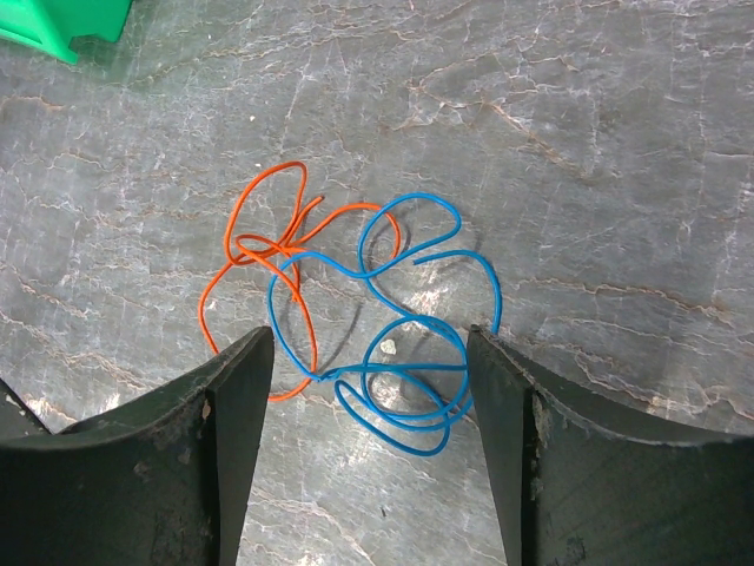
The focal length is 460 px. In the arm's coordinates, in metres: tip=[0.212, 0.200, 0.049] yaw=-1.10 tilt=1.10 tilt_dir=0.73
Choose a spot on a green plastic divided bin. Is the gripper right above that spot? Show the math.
Green plastic divided bin: pixel (43, 24)
Where the gripper would land: (410, 342)
Offset right in the picture ≈ -0.187 m
Offset up in the picture ≈ 0.170 m
Picture right, in the arm's axes = (cos(yaw), sin(yaw)) = (cos(-1.10), sin(-1.10)) = (0.454, -0.891)
Picture up, in the arm's axes = (-sin(yaw), cos(yaw)) = (0.891, 0.454)
Move = offset right × picture right + offset up × picture up = -0.187 × (0.454, -0.891) + 0.170 × (0.891, 0.454) = (0.067, 0.244) m
Target = tip + move = (0.212, 0.200) + (0.067, 0.244) = (0.279, 0.444) m
Distance to move = √(0.067² + 0.244²) = 0.253 m
Lined up (within 0.02 m)? 0.253 ≥ 0.02, so no
